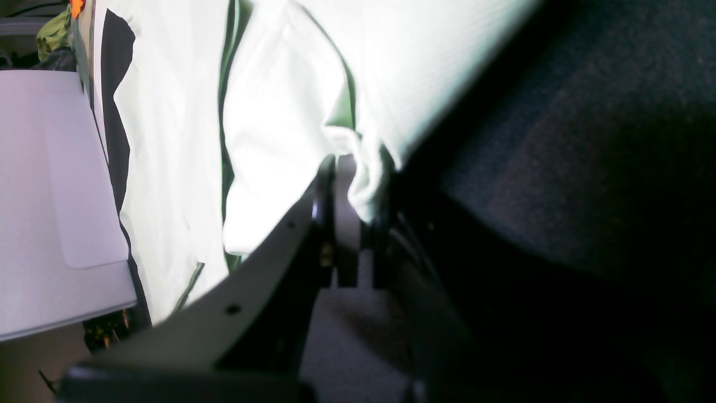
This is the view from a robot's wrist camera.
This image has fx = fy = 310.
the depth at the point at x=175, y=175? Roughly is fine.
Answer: 11 in
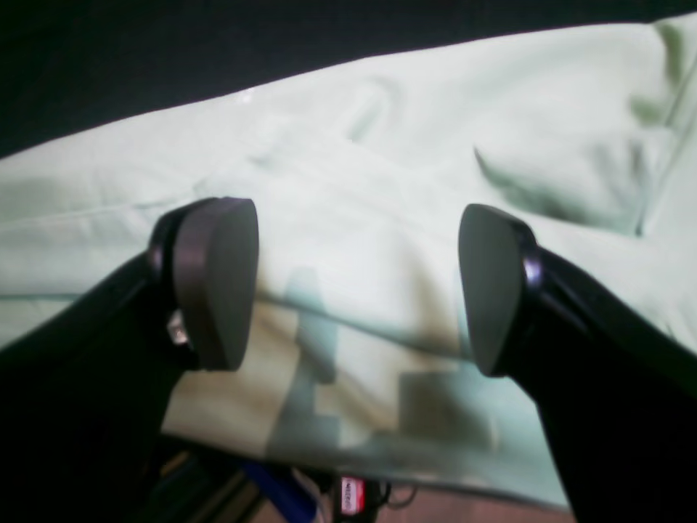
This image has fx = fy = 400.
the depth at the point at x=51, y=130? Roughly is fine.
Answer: 9 in
